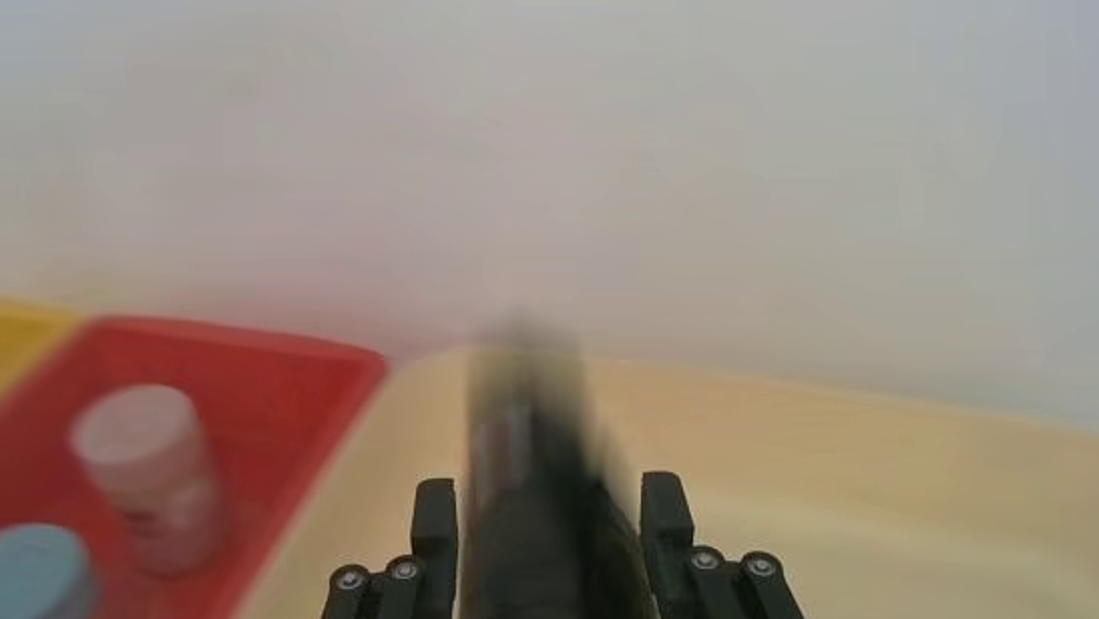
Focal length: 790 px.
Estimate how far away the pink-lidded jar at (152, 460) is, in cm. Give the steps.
True size ≈ 10.4 cm
Edge pixels: (114, 393), (209, 558)
Size in the image = sqrt((209 - 114)^2 + (558 - 393)^2) = 190 px
Depth = focal length * true size / size in the image = 790 * 10.4 / 190 = 43.2 cm
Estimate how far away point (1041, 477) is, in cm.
36.2
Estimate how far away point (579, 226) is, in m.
0.434
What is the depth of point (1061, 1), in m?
0.301
